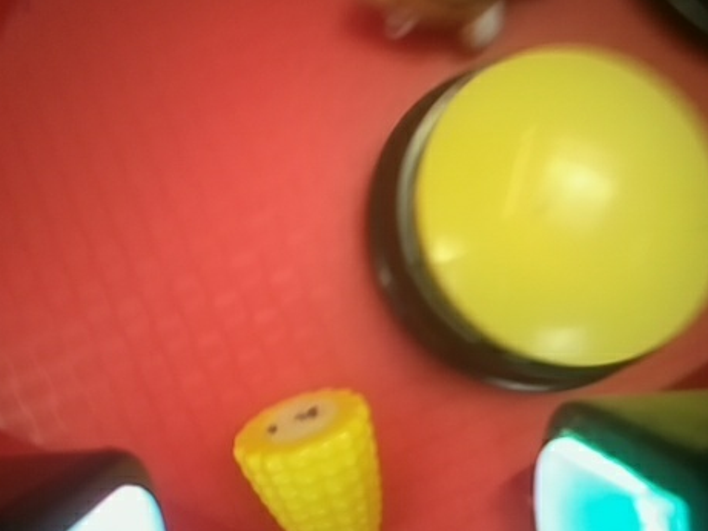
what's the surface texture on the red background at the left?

It has a faint grid of small raised or embossed cells.

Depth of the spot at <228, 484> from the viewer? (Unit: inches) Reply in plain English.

The z-distance from the camera to the spot at <228, 484> is 5.1 inches.

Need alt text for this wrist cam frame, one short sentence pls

A toy corn cob and a yellow dome button sit on a red surface, with dark gripper tips at the bottom edge.

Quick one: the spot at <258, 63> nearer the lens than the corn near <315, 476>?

No

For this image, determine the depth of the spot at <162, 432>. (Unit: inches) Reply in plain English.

The depth of the spot at <162, 432> is 5.1 inches.

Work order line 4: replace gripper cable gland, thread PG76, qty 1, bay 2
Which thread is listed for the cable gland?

PG76

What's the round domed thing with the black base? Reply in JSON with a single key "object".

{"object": "push button"}

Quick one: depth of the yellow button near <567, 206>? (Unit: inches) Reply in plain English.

Measured from the camera, the yellow button near <567, 206> is 4.2 inches away.

